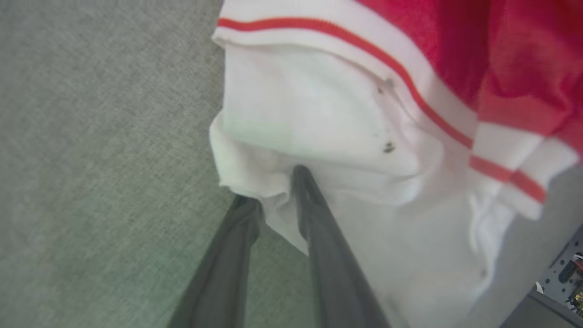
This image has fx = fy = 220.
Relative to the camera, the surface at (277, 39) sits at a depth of 0.07 m.
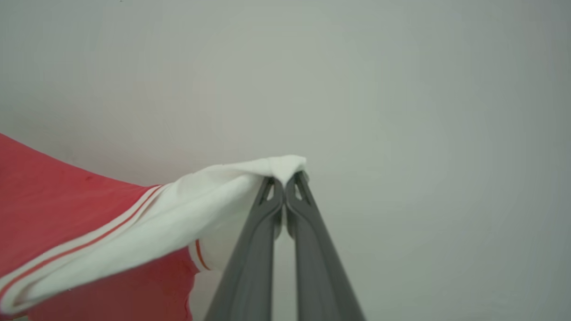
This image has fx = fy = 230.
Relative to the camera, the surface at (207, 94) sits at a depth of 0.30 m.
